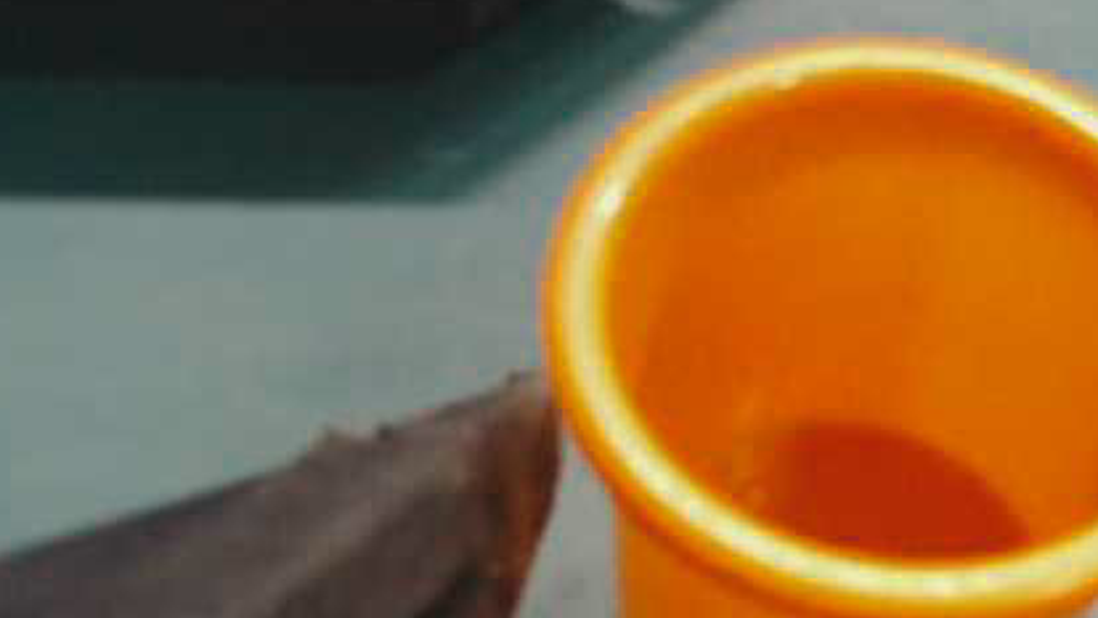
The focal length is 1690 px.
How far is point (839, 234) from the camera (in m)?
0.164
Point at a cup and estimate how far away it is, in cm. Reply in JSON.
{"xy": [897, 417], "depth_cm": 18.0}
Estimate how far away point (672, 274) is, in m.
0.154
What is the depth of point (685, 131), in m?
0.147
